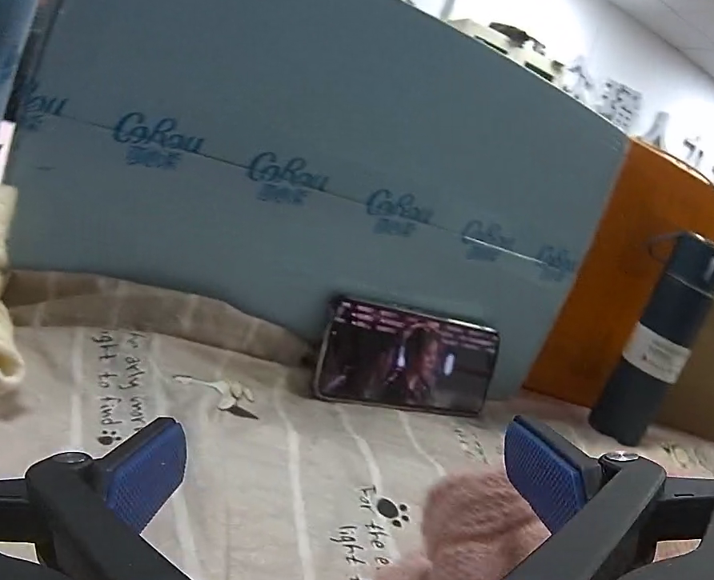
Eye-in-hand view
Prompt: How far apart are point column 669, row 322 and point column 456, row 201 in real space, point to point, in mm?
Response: 270 millimetres.

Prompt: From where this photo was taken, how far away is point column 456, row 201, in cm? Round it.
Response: 44 centimetres.

